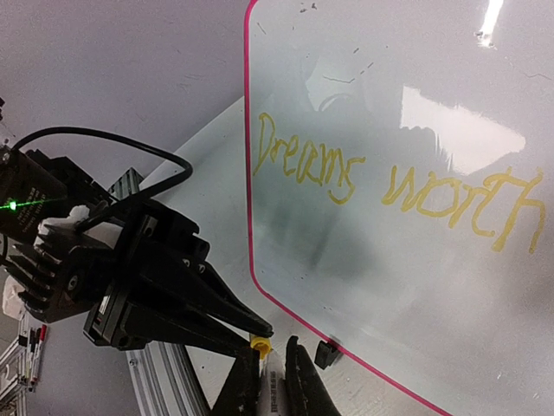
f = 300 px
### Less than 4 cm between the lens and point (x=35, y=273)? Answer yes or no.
No

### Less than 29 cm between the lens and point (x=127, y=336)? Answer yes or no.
Yes

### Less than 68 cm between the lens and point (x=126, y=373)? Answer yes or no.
Yes

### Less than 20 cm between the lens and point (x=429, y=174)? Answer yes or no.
Yes

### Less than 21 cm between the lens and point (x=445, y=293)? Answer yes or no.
Yes

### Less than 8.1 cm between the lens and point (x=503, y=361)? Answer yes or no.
No

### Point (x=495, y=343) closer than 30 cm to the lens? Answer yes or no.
Yes

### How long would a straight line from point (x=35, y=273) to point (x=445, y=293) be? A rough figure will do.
21 cm

